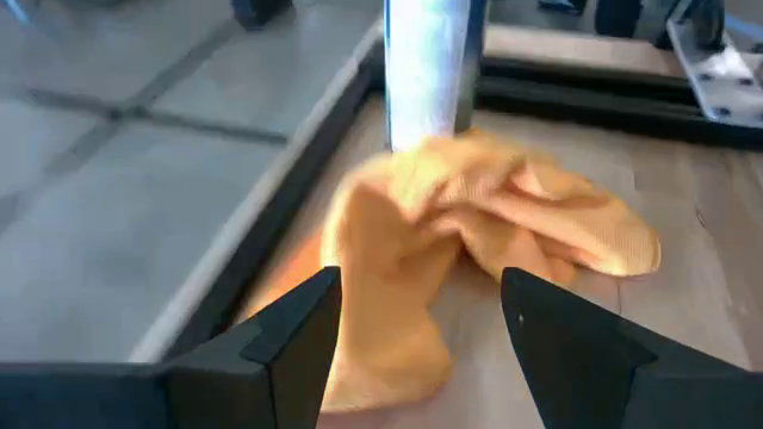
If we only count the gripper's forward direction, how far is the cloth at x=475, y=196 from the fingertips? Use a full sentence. The remaining forward travel before the fingers are even with the cloth at x=475, y=196 is 9.7 cm.
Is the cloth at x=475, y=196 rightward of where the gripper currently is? Yes.
